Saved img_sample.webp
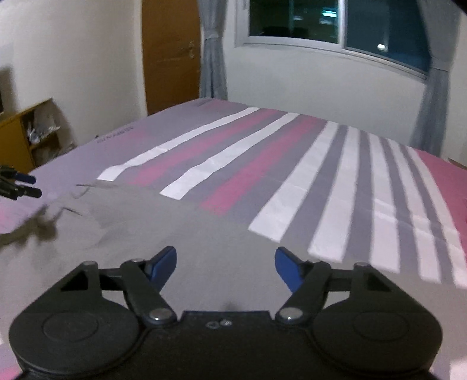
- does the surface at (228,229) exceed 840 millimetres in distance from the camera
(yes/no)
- No.
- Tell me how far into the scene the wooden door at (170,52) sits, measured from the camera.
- 1857 millimetres.
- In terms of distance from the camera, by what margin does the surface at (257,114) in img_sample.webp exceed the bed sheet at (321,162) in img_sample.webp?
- 397 millimetres.
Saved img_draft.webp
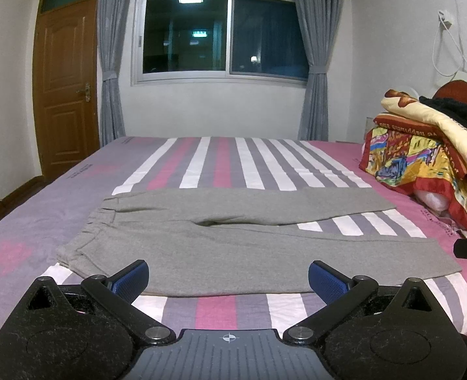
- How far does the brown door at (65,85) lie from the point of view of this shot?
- 1786 millimetres.
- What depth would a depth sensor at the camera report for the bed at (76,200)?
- 613 millimetres.
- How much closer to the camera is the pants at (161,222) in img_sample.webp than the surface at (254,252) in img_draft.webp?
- 88 millimetres.
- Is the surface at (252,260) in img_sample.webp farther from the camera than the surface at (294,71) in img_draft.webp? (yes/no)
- No.
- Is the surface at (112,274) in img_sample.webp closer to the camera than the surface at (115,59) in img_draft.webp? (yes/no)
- Yes.
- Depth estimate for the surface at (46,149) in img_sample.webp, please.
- 1363 millimetres.
